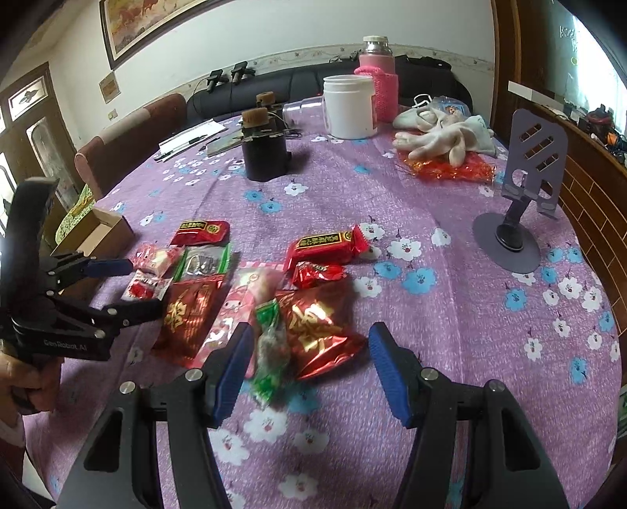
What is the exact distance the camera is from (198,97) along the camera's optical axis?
1242 millimetres

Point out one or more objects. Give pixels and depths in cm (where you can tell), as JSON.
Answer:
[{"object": "green-ended packet", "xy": [270, 352], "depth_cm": 13.1}, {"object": "pink flask", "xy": [377, 78], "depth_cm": 32.3}, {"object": "purple phone stand", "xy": [525, 188]}, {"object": "red foil bag", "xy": [321, 333], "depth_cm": 13.4}]

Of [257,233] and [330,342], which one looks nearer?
[330,342]

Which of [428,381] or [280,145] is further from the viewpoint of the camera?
[280,145]

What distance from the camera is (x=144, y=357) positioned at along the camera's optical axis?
15.2 centimetres

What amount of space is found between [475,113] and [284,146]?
1.568 m

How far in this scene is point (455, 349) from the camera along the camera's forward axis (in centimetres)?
12.3

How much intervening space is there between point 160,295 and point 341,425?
0.176m

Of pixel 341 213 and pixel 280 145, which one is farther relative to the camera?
pixel 280 145

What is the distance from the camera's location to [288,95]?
115.0cm

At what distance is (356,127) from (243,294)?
321 millimetres

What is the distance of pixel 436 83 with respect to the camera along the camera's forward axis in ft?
3.052

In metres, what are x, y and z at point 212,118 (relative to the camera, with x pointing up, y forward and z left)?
(0.973, 1.299, 0.663)

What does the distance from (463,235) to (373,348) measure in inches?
5.91

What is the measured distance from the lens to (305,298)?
0.144 metres

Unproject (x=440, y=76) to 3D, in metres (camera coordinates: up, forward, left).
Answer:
(1.052, 0.903, -0.723)

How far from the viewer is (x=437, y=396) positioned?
62mm

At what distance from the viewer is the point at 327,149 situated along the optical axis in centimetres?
28.4
